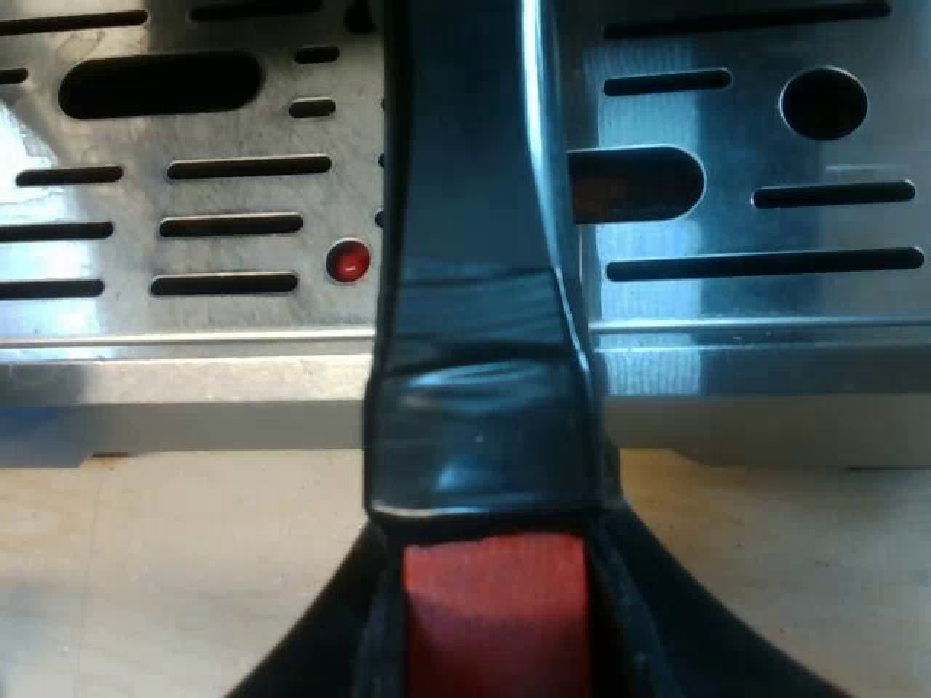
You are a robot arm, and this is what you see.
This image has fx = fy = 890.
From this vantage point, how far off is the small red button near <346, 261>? approximately 21.2 centimetres
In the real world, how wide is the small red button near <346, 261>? approximately 1.1 centimetres
